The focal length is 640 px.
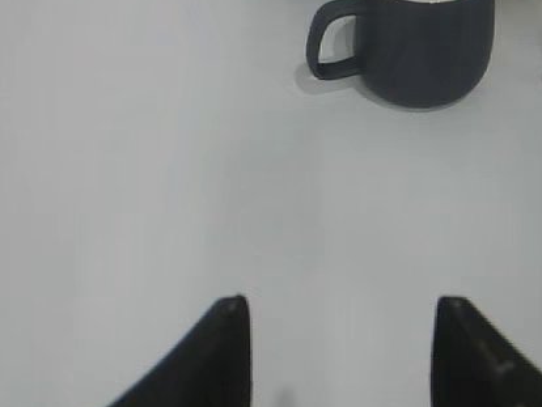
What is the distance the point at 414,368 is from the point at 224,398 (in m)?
0.22

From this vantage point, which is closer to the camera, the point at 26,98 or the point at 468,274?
the point at 468,274

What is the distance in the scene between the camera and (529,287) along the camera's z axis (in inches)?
12.48

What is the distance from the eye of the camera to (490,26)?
376 mm

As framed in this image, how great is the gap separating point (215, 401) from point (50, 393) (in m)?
0.24

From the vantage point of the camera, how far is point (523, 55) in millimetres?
430

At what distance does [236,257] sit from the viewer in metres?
0.35

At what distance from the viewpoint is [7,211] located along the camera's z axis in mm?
385

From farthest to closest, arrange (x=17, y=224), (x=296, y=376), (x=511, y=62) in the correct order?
(x=511, y=62) → (x=17, y=224) → (x=296, y=376)

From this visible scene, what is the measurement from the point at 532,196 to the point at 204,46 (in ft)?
0.83

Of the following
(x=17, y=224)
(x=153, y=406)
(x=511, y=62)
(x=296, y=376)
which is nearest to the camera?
(x=153, y=406)

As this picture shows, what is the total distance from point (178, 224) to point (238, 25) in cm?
18.8

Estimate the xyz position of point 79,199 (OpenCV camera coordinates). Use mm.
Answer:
(-110, -3, 385)

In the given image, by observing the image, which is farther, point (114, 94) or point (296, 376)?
point (114, 94)

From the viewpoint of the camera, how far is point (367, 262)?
13.26 inches

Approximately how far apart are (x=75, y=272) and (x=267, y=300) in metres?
0.10

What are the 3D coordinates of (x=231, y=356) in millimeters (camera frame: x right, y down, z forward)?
(-6, 23, 101)

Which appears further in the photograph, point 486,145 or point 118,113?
point 118,113

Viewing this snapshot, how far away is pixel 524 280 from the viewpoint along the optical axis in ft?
1.05

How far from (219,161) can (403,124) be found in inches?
4.62

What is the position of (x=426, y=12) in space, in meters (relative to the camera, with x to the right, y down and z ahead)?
(0.086, -0.107, 0.350)

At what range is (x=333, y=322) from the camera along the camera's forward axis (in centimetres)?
31.7

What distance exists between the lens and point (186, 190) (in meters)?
0.38
